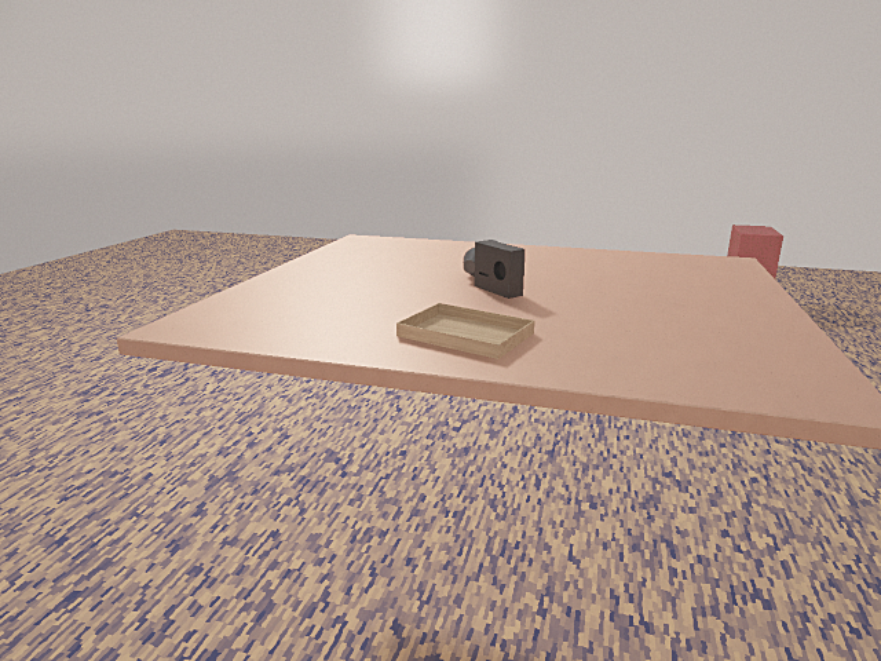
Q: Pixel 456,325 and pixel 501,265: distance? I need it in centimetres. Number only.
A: 24
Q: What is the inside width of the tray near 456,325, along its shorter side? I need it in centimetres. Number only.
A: 13
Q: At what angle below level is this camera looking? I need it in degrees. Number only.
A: 20
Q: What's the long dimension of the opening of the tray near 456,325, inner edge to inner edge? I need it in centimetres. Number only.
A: 18
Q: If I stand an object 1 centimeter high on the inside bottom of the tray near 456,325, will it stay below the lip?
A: yes
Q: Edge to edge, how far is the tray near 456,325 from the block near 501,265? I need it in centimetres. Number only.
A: 16
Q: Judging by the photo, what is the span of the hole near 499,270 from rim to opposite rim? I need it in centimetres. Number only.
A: 4
